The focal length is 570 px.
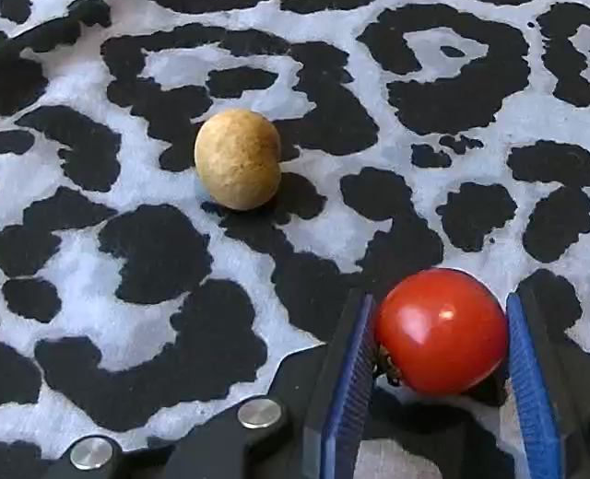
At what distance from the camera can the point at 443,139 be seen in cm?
18.4

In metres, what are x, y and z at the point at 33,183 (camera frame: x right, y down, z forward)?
(-0.082, -0.014, 0.162)

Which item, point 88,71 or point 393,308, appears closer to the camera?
point 393,308

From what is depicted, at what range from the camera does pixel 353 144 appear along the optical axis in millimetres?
181

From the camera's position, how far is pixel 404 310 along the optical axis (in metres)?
0.117

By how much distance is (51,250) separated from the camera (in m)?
0.151

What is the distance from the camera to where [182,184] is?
16.7 centimetres

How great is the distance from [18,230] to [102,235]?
0.089 feet

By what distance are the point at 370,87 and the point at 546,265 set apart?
0.089 meters

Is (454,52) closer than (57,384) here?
No

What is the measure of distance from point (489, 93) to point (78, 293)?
159mm

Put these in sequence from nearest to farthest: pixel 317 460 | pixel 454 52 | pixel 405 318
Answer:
pixel 317 460 → pixel 405 318 → pixel 454 52

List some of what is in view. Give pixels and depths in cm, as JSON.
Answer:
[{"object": "red tomato", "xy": [442, 332], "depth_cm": 11.3}, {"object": "leopard-print bed", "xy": [78, 290], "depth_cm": 14.4}]

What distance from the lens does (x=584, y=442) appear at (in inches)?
2.86

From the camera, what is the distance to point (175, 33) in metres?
0.203

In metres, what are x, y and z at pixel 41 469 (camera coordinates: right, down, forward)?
(-0.061, 0.053, 0.114)

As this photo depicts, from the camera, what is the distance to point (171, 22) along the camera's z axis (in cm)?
20.7

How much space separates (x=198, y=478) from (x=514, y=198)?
0.453 feet
